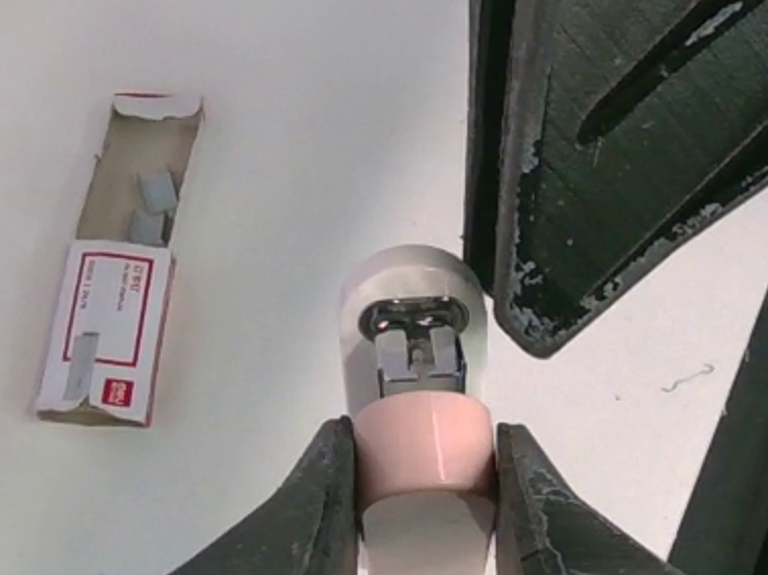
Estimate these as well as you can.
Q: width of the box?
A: 38 mm
